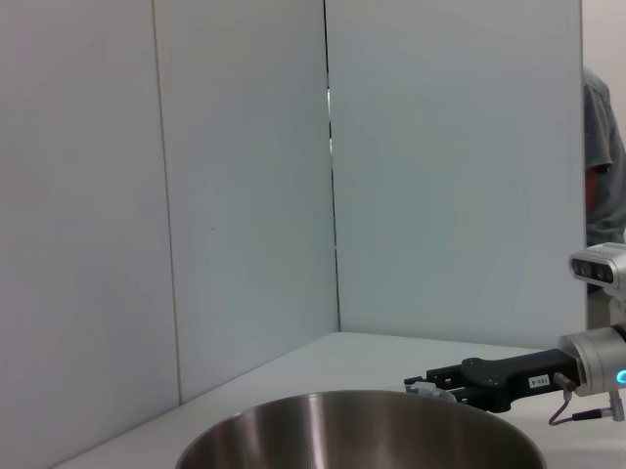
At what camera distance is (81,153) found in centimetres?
60.8

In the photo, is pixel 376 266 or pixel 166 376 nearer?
pixel 166 376

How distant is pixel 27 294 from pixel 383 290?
2.011ft

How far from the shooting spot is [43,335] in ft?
1.87

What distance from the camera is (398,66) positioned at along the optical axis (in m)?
0.98

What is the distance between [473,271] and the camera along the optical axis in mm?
941

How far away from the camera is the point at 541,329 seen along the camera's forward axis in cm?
89.5

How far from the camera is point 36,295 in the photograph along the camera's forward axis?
0.56 m

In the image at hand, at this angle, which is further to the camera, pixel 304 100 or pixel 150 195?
pixel 304 100

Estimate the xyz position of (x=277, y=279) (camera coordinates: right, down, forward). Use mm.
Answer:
(-44, 66, 910)

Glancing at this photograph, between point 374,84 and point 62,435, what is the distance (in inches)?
27.95

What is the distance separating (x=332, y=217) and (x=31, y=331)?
0.60 m

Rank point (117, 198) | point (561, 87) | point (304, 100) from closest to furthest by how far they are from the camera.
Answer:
point (117, 198), point (561, 87), point (304, 100)

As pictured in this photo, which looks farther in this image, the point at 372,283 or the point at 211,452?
the point at 372,283

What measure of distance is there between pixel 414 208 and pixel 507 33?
29.6cm

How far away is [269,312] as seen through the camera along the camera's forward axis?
2.922ft

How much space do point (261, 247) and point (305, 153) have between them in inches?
7.85

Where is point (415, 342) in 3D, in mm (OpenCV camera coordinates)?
(174, 169, 954)

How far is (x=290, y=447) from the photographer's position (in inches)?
17.58

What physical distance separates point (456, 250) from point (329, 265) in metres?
0.22

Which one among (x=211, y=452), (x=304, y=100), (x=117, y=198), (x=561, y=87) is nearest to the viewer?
(x=211, y=452)

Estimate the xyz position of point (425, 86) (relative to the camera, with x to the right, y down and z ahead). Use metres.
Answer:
(0.191, -0.241, 0.957)

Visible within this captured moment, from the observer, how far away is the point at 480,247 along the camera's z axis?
3.059ft
